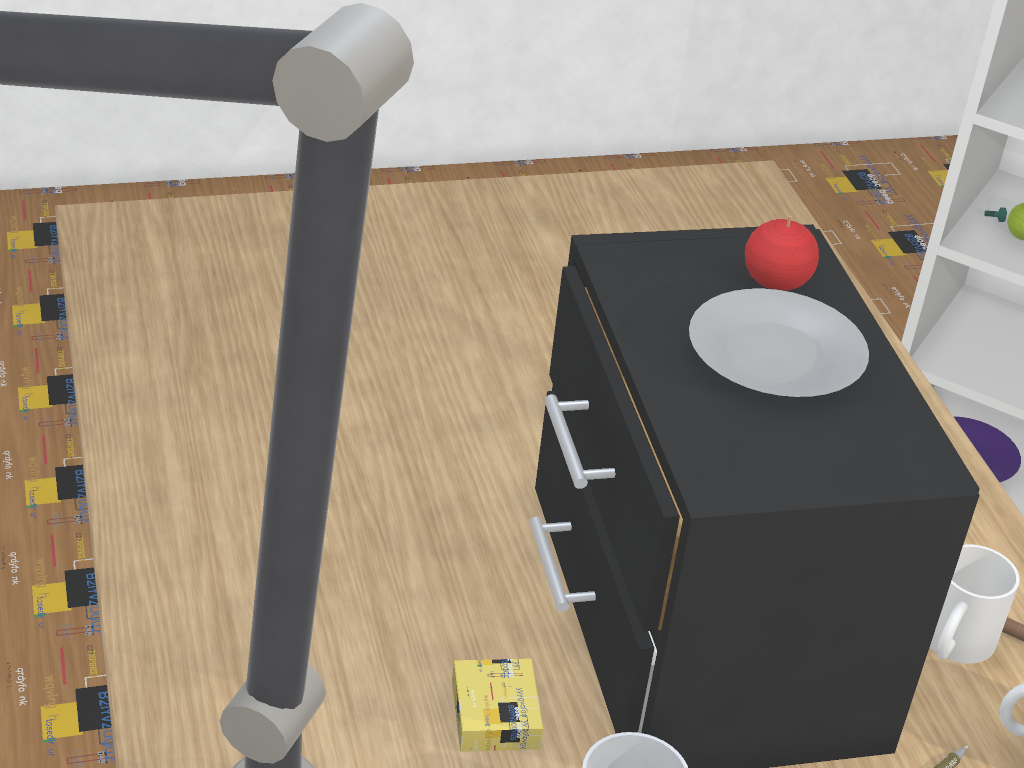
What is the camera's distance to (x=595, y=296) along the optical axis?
150.9 cm

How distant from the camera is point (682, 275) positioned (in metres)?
1.538

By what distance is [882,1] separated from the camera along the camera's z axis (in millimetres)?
3882

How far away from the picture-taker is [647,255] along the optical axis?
5.112 feet

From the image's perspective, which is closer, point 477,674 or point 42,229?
point 477,674

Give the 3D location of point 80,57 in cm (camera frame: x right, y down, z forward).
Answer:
(-24.6, -18.6, 101.6)

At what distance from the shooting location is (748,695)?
1.428 metres

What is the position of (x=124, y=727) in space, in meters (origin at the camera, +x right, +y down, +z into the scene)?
(-0.319, 0.283, 1.468)

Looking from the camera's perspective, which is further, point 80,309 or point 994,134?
point 994,134

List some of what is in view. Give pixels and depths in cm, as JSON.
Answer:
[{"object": "plate", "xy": [779, 342], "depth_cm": 146.5}, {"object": "box", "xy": [496, 705], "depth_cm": 148.6}]

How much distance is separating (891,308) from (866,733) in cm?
217.4

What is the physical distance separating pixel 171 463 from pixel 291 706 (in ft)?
1.570

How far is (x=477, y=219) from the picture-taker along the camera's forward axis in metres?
2.124

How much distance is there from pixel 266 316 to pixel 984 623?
2.702 feet

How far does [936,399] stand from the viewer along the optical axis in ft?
6.299

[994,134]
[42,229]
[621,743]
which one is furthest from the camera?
[42,229]

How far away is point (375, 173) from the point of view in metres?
3.806

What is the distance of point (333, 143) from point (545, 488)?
732 millimetres
